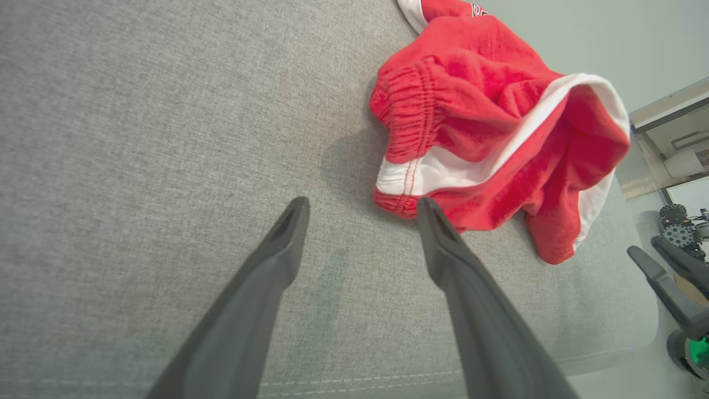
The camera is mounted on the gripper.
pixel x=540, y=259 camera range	0.23 meters
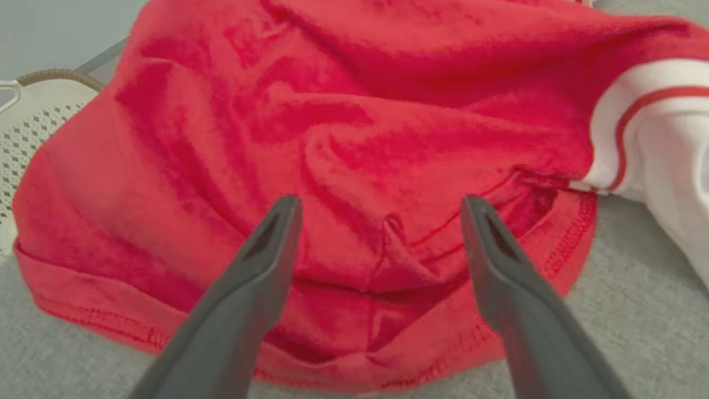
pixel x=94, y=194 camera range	0.15 meters
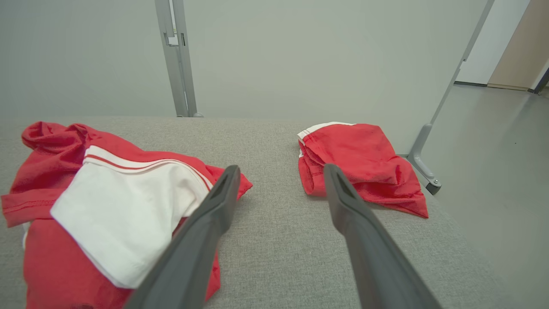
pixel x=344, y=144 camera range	0.32 meters
